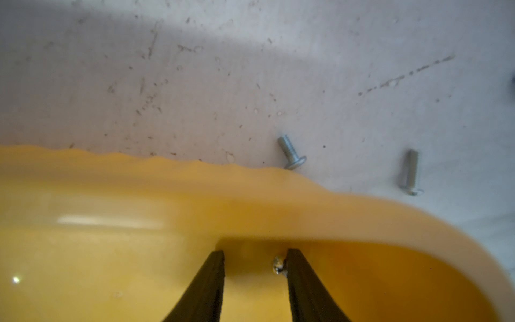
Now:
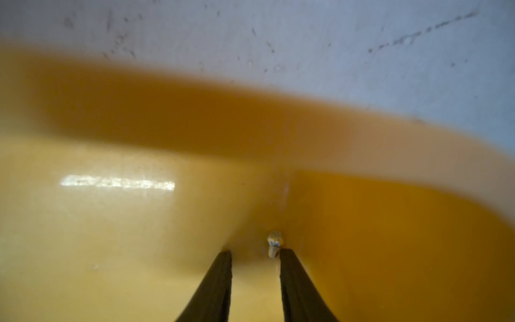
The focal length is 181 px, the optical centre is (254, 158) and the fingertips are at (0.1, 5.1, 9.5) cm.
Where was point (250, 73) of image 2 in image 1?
[256, 118]
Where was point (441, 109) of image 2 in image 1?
[431, 139]
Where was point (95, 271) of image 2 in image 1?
[119, 298]
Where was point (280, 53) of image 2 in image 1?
[282, 101]
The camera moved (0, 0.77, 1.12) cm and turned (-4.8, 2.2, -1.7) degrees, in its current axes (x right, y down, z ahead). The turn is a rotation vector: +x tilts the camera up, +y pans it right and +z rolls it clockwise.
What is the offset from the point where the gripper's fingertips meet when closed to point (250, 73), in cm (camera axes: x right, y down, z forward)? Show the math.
Match in image 1: (256, 118)
Lens distortion: small
With the camera's turn undone = (256, 118) rotated by (4.8, -2.2, 1.7) degrees = (250, 102)
Shift in y = 102 − 73 = 29 px
Pixels from centre = 102 − 158 = -56 px
Depth = (focal length × move down − pixels from centre × move ahead) ÷ shift = (181 × 0.77 − (-56) × 1.12) ÷ 29 = (139.37 − (-62.72)) ÷ 29 = 202.09 ÷ 29 = 7.0 cm
Right of the camera ≈ -0.2 cm
Down from the camera ≈ -3.1 cm
Offset = (right, down, depth) − fingertips = (-0.2, -3.1, 7.0) − (0.1, 5.1, 9.5) = (-0.3, -8.2, -2.5) cm
Between the fingers? no
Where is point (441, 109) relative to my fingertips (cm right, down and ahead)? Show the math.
Match in image 1: (431, 139)
Lens distortion: small, but non-square pixels can throw off triangulation
Depth by eye ≈ 9.4 cm
Right of the camera = (x − centre x) × depth ÷ focal length = (441 − 254) × 9.4 ÷ 181 = 9.7 cm
Down from the camera = (y − centre y) × depth ÷ focal length = (109 − 158) × 9.4 ÷ 181 = -2.5 cm
Offset = (right, down, depth) − fingertips = (9.7, -2.5, 9.4) − (0.1, 5.1, 9.5) = (9.6, -7.6, -0.1) cm
Between the fingers? no
